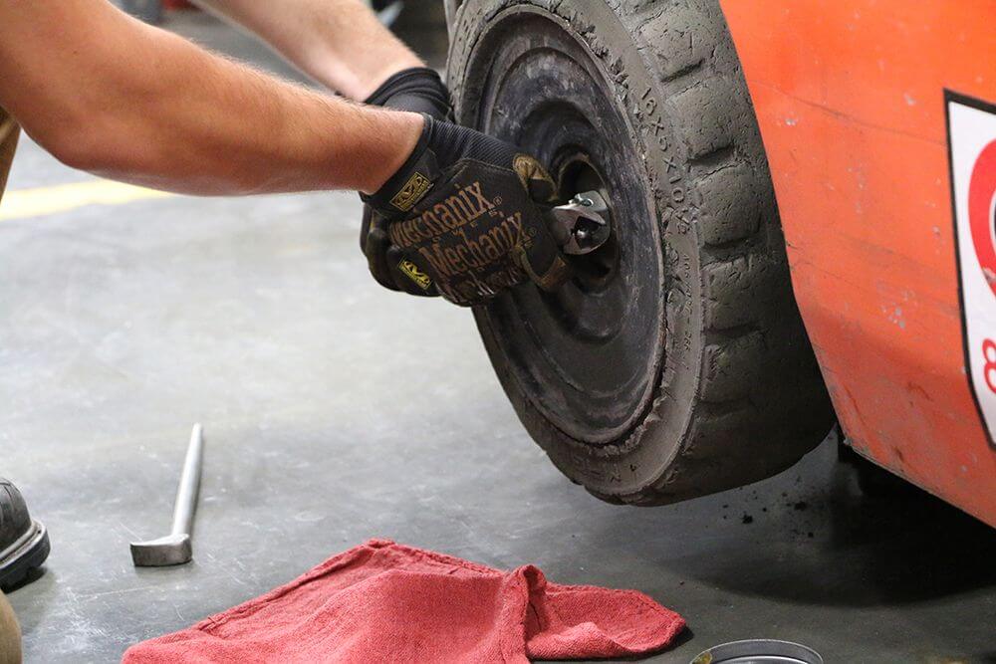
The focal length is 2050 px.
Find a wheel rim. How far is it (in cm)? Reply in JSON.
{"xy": [614, 282], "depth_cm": 147.0}
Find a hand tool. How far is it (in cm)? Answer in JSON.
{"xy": [181, 514], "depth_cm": 164.2}
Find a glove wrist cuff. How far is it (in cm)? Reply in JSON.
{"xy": [407, 179], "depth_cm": 143.1}
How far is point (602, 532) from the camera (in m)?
1.570
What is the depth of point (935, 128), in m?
1.137
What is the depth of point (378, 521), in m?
1.624
